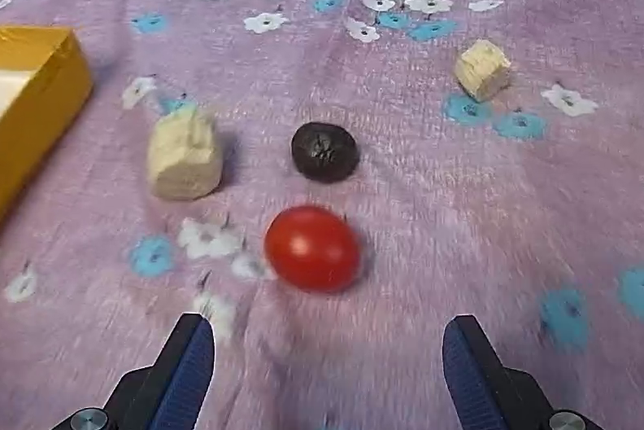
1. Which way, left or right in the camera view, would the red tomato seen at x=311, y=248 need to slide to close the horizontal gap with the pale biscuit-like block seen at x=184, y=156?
Left.
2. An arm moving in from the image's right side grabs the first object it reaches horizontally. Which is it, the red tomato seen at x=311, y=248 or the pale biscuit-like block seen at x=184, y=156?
The red tomato.
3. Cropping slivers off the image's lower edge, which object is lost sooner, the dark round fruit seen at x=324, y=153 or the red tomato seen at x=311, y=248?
The red tomato.
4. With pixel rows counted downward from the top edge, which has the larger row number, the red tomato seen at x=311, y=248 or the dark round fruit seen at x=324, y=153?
The red tomato.
